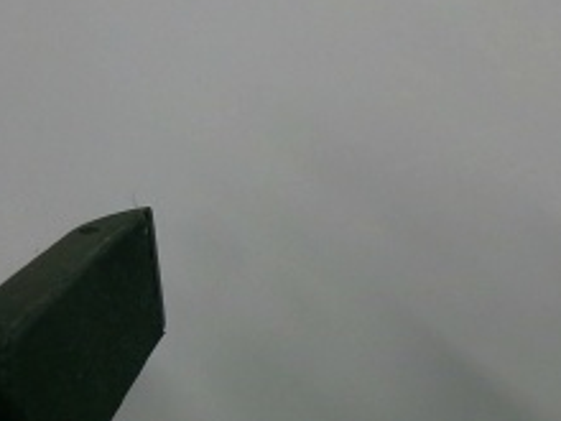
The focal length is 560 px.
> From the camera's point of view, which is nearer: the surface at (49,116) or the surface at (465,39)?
The surface at (49,116).
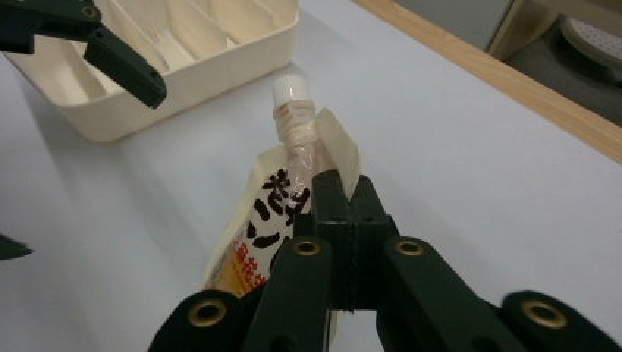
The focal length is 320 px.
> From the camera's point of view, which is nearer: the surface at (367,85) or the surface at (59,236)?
The surface at (59,236).
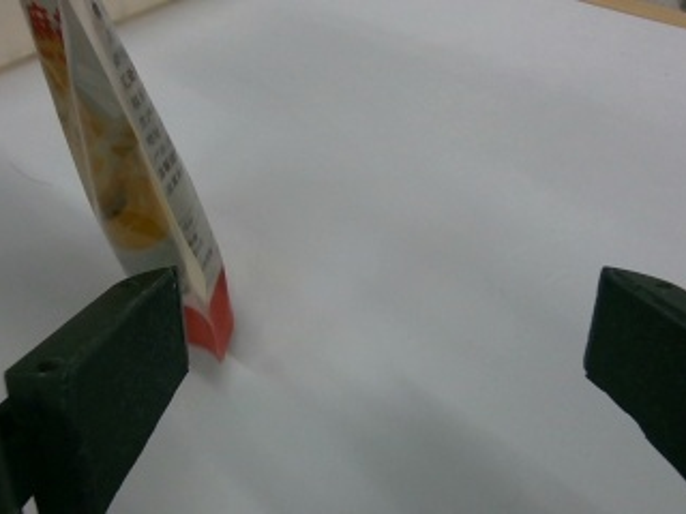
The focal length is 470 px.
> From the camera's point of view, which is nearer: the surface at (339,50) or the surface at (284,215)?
The surface at (284,215).
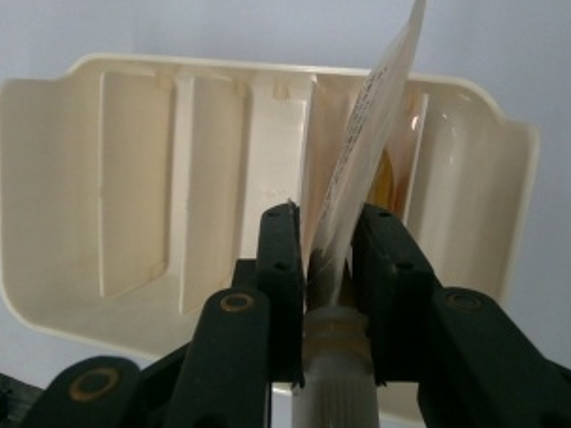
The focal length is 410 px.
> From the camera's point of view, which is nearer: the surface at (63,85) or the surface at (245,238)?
The surface at (63,85).
